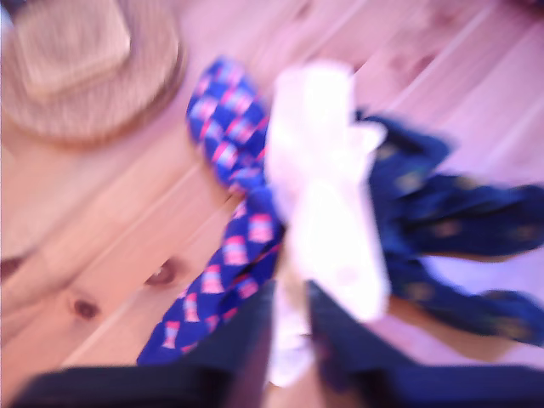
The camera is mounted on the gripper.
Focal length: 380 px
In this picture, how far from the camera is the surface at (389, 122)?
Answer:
30.6 cm
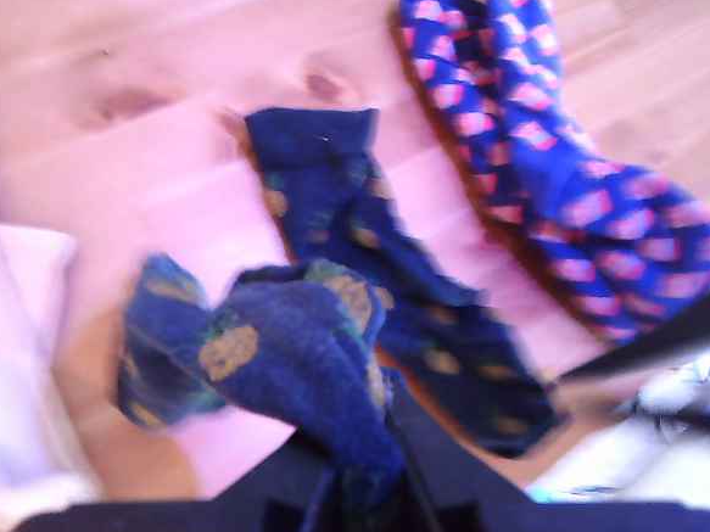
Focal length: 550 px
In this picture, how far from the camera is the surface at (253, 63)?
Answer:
35.1 cm
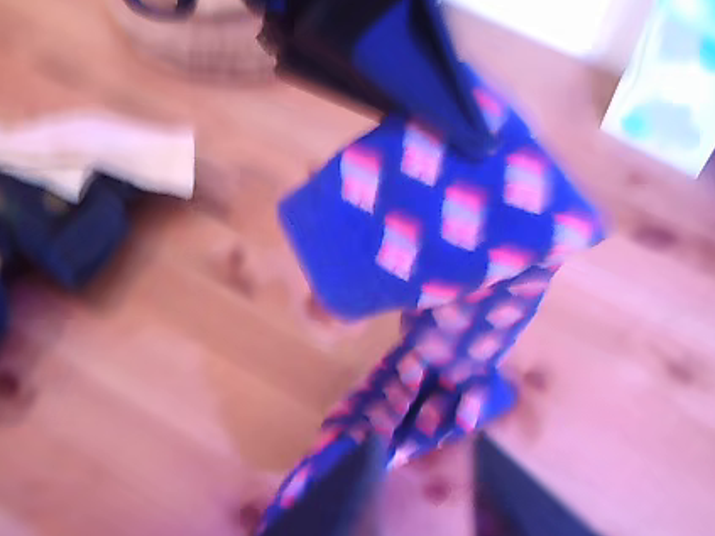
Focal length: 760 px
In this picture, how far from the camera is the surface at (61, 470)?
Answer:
41.0 cm
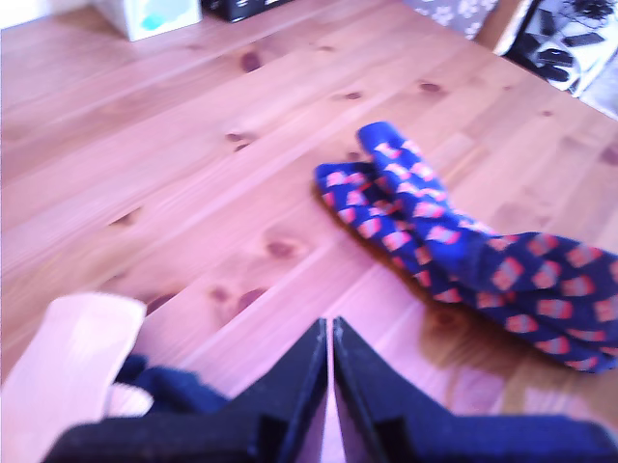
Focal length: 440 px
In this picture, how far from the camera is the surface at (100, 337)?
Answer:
29.0 cm
